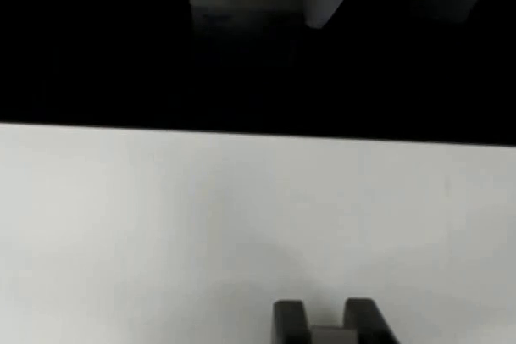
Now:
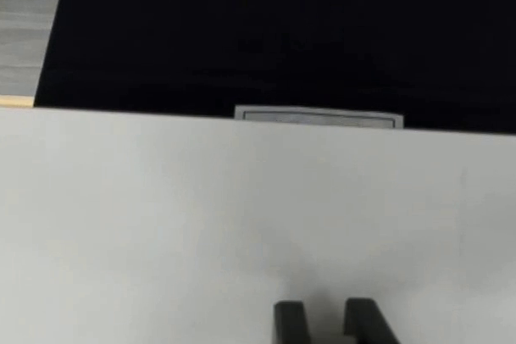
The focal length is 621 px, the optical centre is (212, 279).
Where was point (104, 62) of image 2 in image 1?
out of view
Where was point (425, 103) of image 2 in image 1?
out of view
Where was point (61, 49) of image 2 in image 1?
out of view
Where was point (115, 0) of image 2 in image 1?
out of view
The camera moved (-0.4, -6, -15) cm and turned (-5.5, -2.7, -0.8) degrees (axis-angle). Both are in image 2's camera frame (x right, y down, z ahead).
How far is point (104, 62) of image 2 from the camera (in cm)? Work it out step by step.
In image 1: out of view, so can't triangulate
Estimated depth ≈ 35.2 cm
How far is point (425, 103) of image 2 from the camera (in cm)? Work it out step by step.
In image 1: out of view, so can't triangulate
Estimated depth ≈ 33.2 cm
